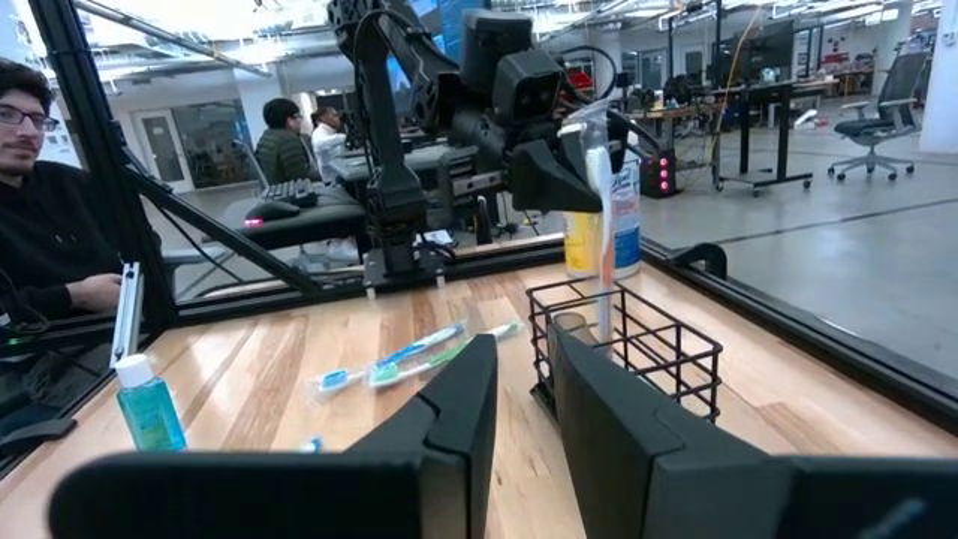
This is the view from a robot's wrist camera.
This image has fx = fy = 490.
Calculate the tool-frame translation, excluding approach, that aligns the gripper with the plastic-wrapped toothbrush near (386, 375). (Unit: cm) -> Go 10.7 centimetres left and 22.1 centimetres down.
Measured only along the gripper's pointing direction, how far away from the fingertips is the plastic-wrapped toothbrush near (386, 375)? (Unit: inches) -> 13.4 inches ahead.
